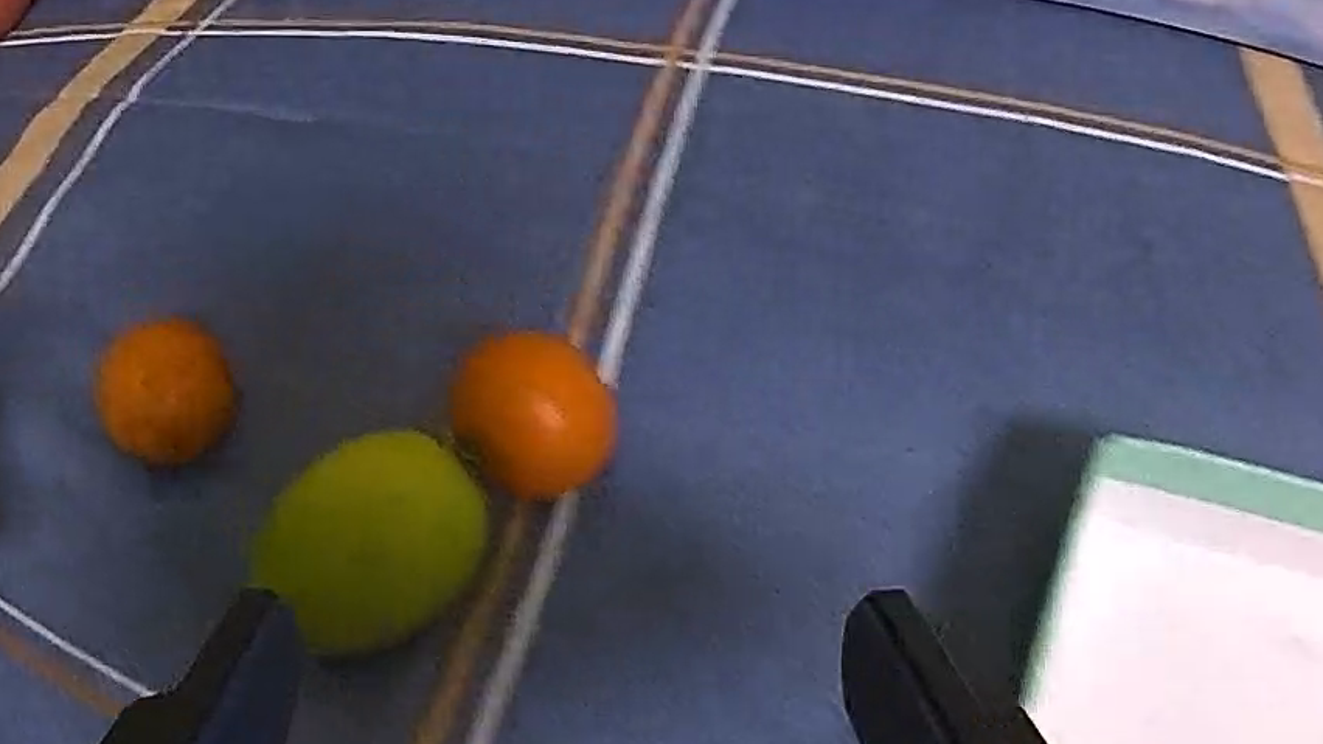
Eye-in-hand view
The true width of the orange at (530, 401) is 4 centimetres.
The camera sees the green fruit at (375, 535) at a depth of 18 centimetres.
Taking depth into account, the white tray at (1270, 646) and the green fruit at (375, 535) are 19 centimetres apart.
